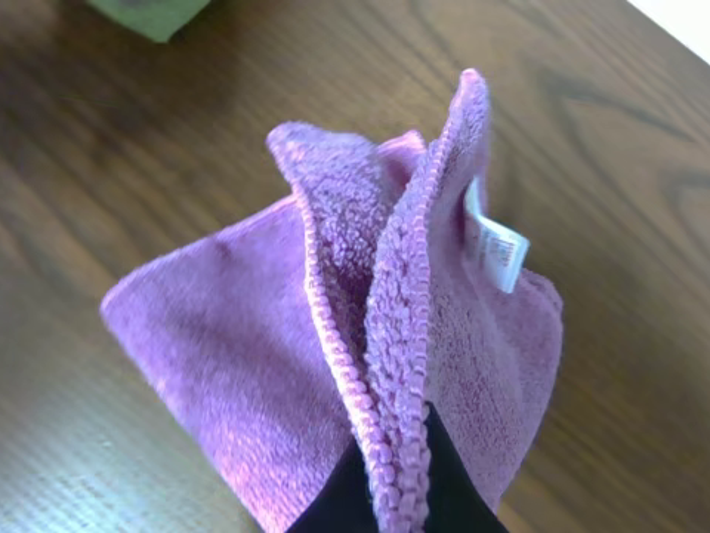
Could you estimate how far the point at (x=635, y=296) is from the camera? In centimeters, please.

Maybe 24 centimeters.

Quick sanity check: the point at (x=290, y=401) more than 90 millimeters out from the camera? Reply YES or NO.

YES

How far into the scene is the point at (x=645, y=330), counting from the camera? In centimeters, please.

Depth: 24 centimeters.

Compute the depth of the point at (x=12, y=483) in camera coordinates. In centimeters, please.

Estimated at 19 centimeters.

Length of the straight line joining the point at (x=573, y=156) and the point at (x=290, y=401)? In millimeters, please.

Approximately 200 millimeters.

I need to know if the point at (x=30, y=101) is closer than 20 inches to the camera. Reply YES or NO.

YES

